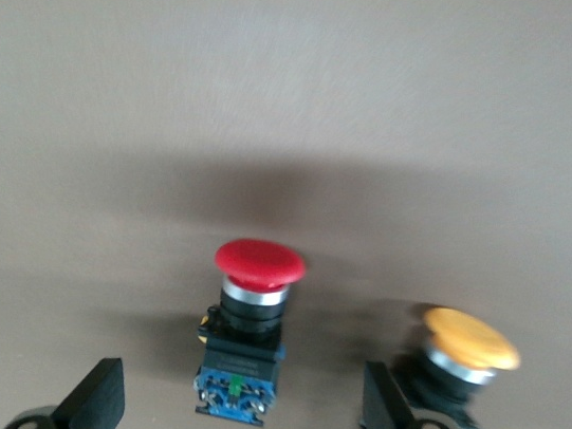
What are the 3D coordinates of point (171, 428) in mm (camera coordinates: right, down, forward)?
(-62, 116, 217)

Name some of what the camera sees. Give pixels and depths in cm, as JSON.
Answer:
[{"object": "red button", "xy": [252, 332], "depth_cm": 17.7}]

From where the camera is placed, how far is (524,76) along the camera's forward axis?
178 mm

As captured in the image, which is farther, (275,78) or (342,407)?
(342,407)

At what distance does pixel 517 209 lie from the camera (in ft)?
0.619

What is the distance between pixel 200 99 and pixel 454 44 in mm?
112

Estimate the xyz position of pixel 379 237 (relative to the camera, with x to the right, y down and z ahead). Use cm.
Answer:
(4.4, 1.1, 19.3)

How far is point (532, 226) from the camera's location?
0.190 meters

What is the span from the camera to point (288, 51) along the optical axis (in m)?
0.178

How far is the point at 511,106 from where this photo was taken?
18.0cm

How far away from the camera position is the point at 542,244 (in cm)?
19.2

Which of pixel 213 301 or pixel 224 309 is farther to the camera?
pixel 213 301

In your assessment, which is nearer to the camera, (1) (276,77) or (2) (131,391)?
(1) (276,77)

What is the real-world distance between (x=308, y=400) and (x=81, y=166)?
0.163 meters

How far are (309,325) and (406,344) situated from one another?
0.161ft

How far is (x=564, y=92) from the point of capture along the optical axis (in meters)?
0.179

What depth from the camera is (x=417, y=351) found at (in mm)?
198

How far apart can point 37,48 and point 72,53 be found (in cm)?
1.6
